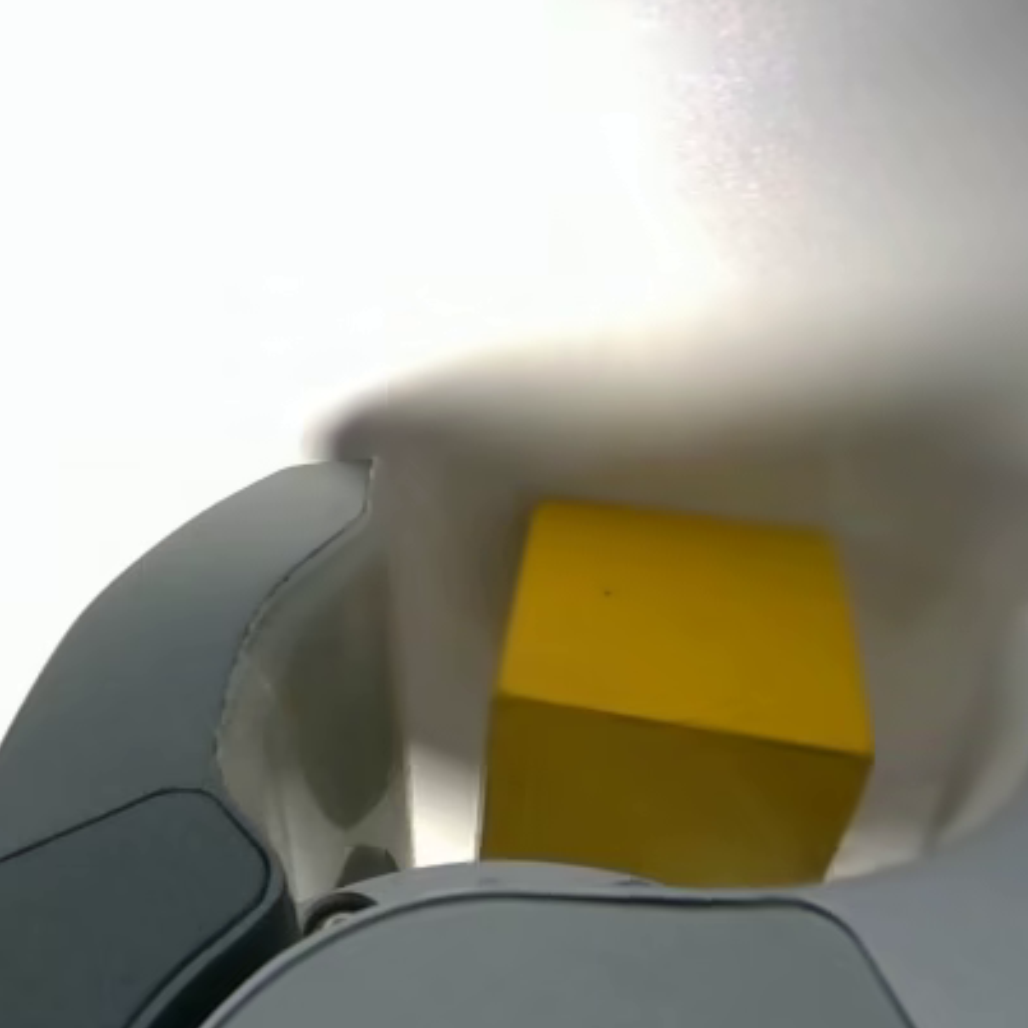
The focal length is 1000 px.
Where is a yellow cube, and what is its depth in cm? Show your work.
Pixel: (677, 741)
Endpoints: (501, 678), (866, 722)
Size in the image = sqrt((866 - 501)^2 + (722 - 678)^2) = 368 px
Actual size: about 3.9 cm
Distance from the camera = focal length * actual size / size in the image = 1000 * 3.9 / 368 = 10.6 cm
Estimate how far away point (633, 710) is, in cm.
10.9
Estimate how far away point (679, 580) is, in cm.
12.5
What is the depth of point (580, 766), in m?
0.114
